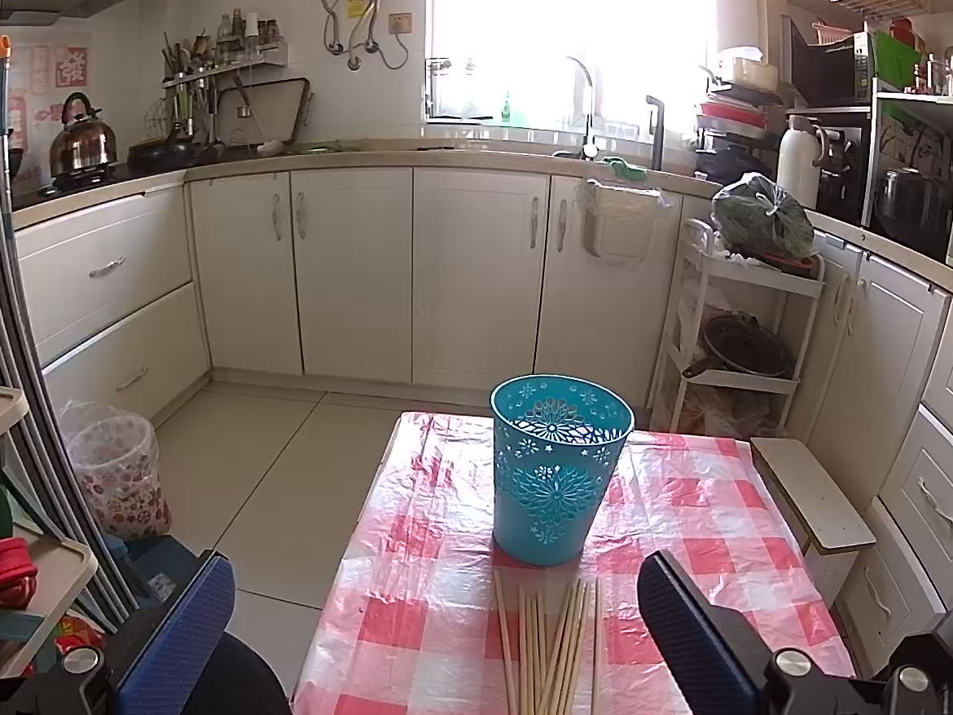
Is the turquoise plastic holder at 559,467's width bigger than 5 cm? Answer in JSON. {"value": true}
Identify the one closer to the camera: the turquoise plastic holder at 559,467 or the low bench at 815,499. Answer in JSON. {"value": "turquoise plastic holder"}
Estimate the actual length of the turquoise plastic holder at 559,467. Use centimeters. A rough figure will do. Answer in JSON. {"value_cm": 19}
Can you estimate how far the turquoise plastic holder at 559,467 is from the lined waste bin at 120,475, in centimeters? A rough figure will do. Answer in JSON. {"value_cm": 92}
